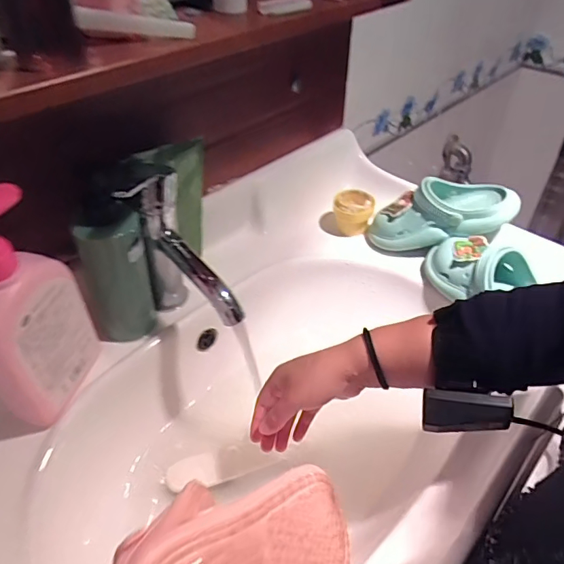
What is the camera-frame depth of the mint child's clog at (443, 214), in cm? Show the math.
Edges: (367, 228), (520, 199)
Physical size across the line of sight ≈ 21.4 cm
Size in the image = √((520 - 367)² + (228 - 199)²) = 156 px
Focal length ≈ 470 px
Distance = focal length × physical size / size in the image = 470 × 21.4 / 156 = 64.5 cm
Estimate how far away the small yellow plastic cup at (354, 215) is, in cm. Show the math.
Edges: (353, 189), (353, 236)
Physical size across the line of sight ≈ 7.0 cm
Size in the image = 236 - 189 = 47 px
Distance = focal length × physical size / size in the image = 470 × 7.0 / 47 = 70.0 cm
